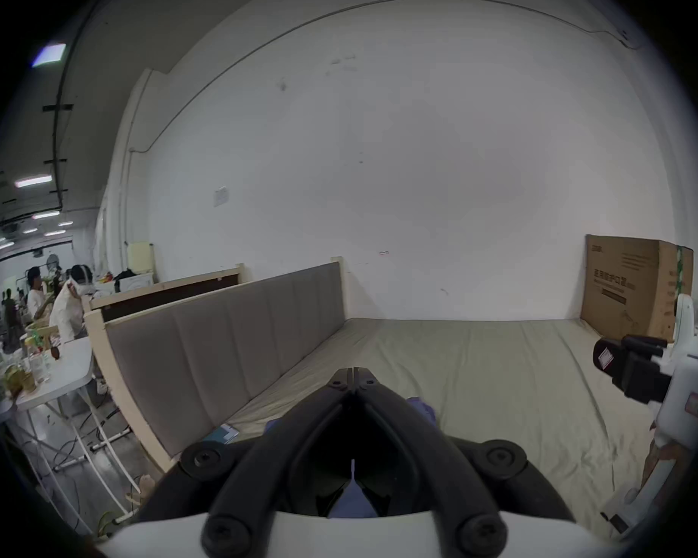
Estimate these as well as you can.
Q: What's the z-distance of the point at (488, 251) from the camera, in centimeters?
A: 97.5 cm
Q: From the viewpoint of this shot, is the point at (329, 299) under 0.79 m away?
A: no
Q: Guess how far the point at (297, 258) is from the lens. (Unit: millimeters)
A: 1396 mm
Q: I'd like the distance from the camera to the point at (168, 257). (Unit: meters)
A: 2.068 m
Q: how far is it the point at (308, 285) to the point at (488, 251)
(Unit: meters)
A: 0.926 m
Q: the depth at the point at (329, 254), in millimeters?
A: 1306 mm
